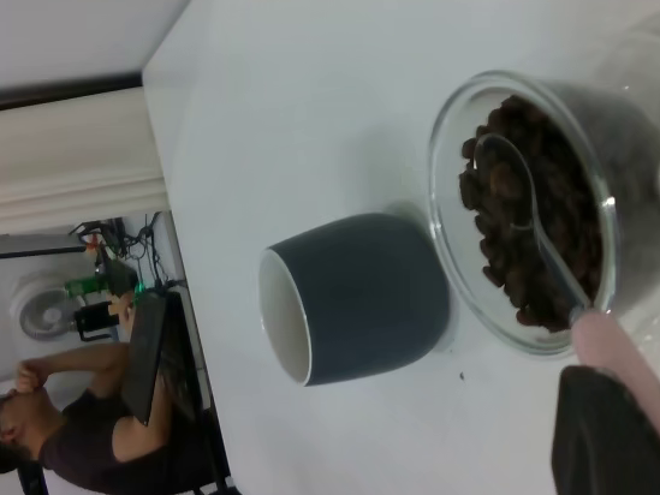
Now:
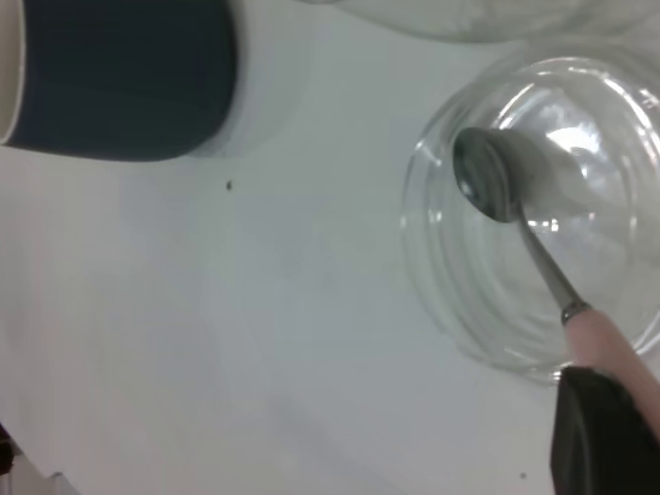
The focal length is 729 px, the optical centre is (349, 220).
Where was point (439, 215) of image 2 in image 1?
hidden
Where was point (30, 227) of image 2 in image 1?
[294, 395]
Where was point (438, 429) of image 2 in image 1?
out of view
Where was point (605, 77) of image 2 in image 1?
out of view
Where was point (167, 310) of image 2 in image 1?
[429, 472]
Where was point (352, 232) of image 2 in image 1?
hidden
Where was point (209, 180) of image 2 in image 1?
[443, 370]
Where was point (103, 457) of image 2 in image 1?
out of view
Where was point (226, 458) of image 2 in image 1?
out of view
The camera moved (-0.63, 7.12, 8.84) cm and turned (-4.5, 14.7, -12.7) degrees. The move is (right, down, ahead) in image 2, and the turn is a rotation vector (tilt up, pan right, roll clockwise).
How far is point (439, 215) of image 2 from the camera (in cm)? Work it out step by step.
Match in image 1: hidden, so can't triangulate
Depth by eye ≈ 23.7 cm
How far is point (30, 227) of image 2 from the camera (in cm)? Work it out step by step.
Match in image 1: (294, 395)
Lens distortion: small
Corrected for the turn = (294, 395) rotated by (4.5, -14.7, 12.7) degrees = (68, 306)
Shift in y = 306 − 227 = 79 px
Pixels from centre = 306 − 220 = 86 px
Depth = (focal length × move down − pixels from centre × move ahead) ÷ shift = (729 × 7.12 − 86 × 8.84) ÷ 79 = (5190.48 − 760.24) ÷ 79 = 4430.24 ÷ 79 = 56.1 cm
